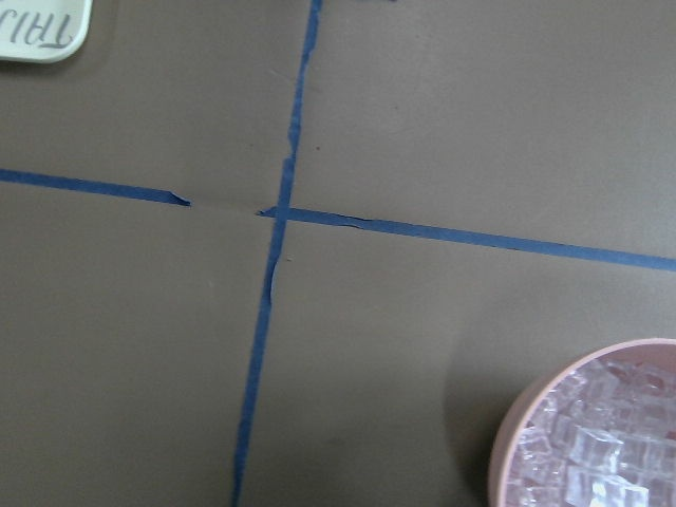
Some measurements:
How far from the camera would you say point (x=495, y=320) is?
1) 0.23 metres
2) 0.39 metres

2

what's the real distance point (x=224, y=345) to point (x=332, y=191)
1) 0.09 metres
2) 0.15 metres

2

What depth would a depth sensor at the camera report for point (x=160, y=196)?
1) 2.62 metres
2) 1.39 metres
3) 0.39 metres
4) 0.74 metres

3

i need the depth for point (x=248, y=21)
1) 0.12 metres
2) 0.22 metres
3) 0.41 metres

3

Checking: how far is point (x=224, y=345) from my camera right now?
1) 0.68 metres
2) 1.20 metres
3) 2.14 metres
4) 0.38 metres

4

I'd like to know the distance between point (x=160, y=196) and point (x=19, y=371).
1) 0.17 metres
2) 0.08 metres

1

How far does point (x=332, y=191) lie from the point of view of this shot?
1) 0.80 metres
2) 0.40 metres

2

